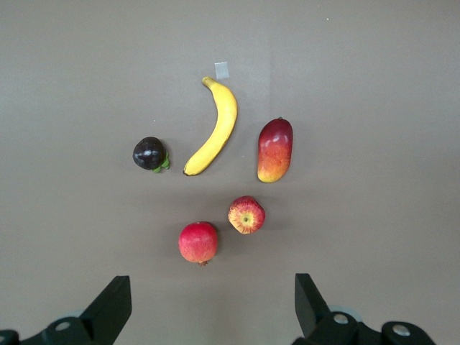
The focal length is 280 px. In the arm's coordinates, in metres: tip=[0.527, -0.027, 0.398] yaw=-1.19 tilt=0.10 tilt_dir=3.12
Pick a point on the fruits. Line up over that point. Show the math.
Fruits: pixel (198, 242)
Where the gripper would land: (235, 170)
Offset right in the picture ≈ -0.069 m
Offset up in the picture ≈ -0.126 m
Picture right, in the arm's axes = (cos(yaw), sin(yaw)) = (cos(-1.19), sin(-1.19)) = (0.372, -0.928)
Picture up, in the arm's axes = (-sin(yaw), cos(yaw)) = (0.928, 0.372)
Move = offset right × picture right + offset up × picture up = -0.069 × (0.372, -0.928) + (-0.126) × (0.928, 0.372) = (-0.143, 0.017) m
Goal = tip + move = (0.527, -0.027) + (-0.143, 0.017) = (0.384, -0.010) m
Distance to move = √((-0.143)² + 0.017²) = 0.144 m
Lined up to begin with (within 0.02 m)? 0.144 ≥ 0.02, so no
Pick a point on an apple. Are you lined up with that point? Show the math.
Apple: pixel (247, 213)
Where the gripper would land: (235, 170)
Offset right in the picture ≈ 0.023 m
Offset up in the picture ≈ -0.072 m
Picture right, in the arm's axes = (cos(yaw), sin(yaw)) = (cos(-1.19), sin(-1.19)) = (0.372, -0.928)
Picture up, in the arm's axes = (-sin(yaw), cos(yaw)) = (0.928, 0.372)
Move = offset right × picture right + offset up × picture up = 0.023 × (0.372, -0.928) + (-0.072) × (0.928, 0.372) = (-0.058, -0.048) m
Goal = tip + move = (0.527, -0.027) + (-0.058, -0.048) = (0.469, -0.075) m
Distance to move = √((-0.058)² + (-0.048)²) = 0.075 m
Lined up (within 0.02 m)? 0.075 ≥ 0.02, so no
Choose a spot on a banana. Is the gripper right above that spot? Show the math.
Banana: pixel (226, 123)
Where the gripper would land: (235, 170)
Offset right in the picture ≈ -0.014 m
Offset up in the picture ≈ 0.092 m
Picture right, in the arm's axes = (cos(yaw), sin(yaw)) = (cos(-1.19), sin(-1.19)) = (0.372, -0.928)
Picture up, in the arm's axes = (-sin(yaw), cos(yaw)) = (0.928, 0.372)
Move = offset right × picture right + offset up × picture up = -0.014 × (0.372, -0.928) + 0.092 × (0.928, 0.372) = (0.080, 0.047) m
Goal = tip + move = (0.527, -0.027) + (0.080, 0.047) = (0.607, 0.020) m
Distance to move = √(0.080² + 0.047²) = 0.093 m
Lined up (within 0.02 m)? 0.093 ≥ 0.02, so no
